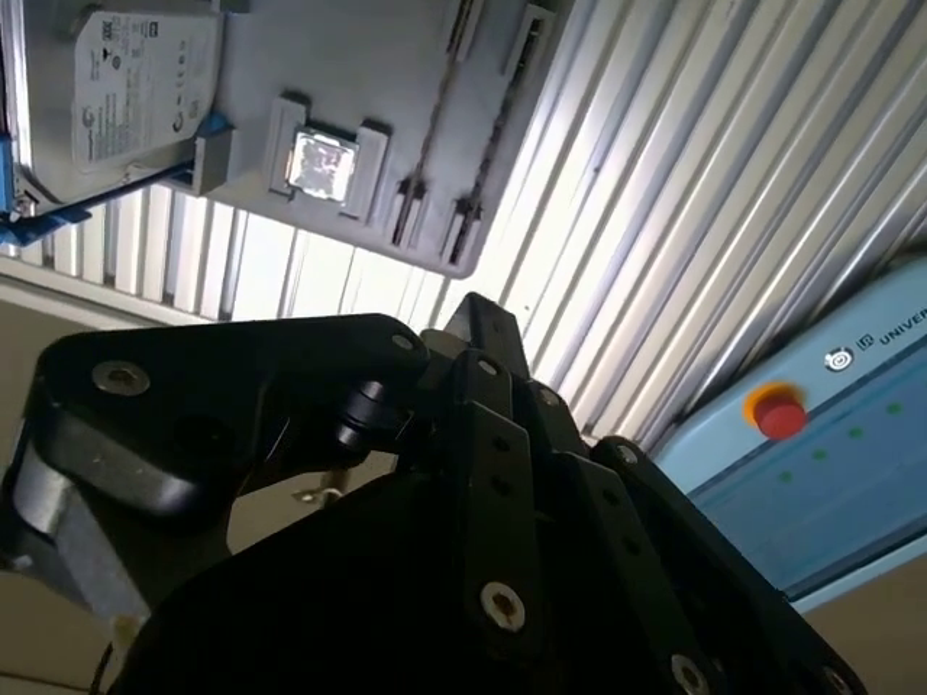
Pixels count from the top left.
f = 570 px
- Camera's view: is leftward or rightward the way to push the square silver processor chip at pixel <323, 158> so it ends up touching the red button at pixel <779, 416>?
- rightward
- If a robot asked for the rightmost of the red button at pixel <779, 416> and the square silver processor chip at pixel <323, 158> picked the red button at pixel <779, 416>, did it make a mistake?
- no
